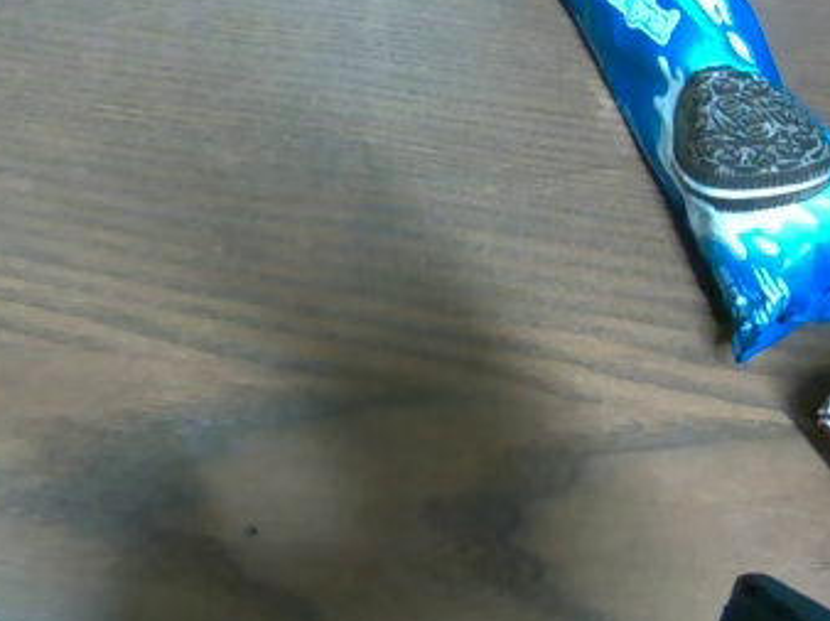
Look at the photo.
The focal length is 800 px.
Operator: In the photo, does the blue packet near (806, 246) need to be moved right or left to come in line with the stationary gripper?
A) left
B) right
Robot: A
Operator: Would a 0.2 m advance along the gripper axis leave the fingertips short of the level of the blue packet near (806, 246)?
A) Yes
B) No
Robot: B
